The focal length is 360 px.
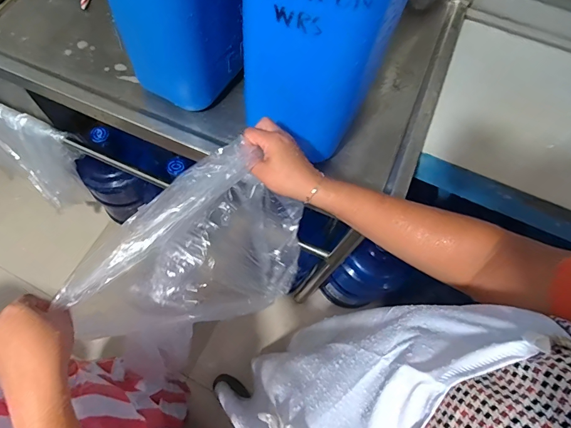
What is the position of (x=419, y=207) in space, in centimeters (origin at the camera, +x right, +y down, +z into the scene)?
(15.5, -0.7, 44.2)

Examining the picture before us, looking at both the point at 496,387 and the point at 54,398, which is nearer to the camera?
the point at 496,387

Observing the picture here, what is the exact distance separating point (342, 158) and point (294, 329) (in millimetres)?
940

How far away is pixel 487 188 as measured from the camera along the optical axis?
736mm

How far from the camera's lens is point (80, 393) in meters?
0.504

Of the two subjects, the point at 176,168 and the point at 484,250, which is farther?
the point at 176,168

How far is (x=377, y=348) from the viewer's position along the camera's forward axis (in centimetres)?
31.6

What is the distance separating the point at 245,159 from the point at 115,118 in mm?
355

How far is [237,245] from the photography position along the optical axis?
526 mm

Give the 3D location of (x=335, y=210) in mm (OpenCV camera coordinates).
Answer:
(60, -5, 453)

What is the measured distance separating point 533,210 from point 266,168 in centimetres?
56.7

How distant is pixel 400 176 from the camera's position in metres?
0.656

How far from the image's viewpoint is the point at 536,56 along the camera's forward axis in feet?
2.922

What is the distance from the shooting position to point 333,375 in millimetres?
328

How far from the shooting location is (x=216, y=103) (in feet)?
2.191

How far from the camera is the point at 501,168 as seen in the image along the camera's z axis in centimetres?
85.0

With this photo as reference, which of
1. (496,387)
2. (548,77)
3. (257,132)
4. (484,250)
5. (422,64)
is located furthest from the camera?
(548,77)

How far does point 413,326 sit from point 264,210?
296mm

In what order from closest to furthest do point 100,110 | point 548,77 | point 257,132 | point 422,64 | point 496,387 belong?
point 496,387 < point 257,132 < point 100,110 < point 422,64 < point 548,77

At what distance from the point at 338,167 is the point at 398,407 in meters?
0.442

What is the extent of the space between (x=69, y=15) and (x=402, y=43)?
2.311 ft

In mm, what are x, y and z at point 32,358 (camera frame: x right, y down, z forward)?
(-226, 129, 304)

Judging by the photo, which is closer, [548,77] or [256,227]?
[256,227]
